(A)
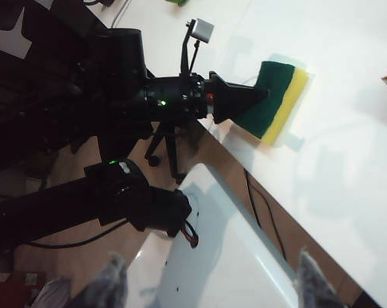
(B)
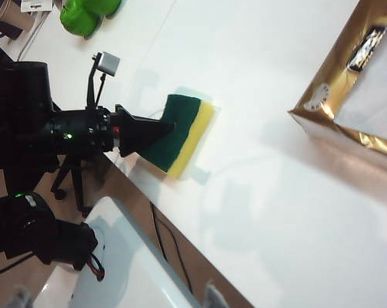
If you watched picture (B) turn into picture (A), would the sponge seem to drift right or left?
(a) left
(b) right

b

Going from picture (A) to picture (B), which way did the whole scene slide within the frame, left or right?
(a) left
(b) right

a

